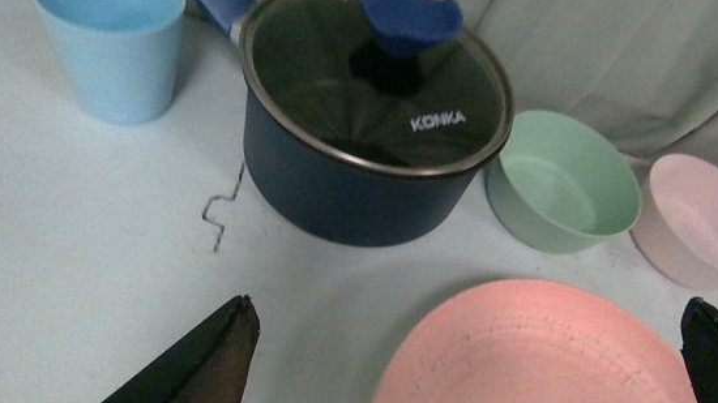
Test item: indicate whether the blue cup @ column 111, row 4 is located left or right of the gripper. For the blue cup @ column 111, row 4, it's left.
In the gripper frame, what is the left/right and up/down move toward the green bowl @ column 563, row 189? You'd move 4.6 inches to the right and 5.7 inches down.
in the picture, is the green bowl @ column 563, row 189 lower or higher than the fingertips The green bowl @ column 563, row 189 is higher in the picture.
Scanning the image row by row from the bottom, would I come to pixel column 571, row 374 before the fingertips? Yes.
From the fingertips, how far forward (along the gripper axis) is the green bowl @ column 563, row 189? About 11.7 inches along the axis.
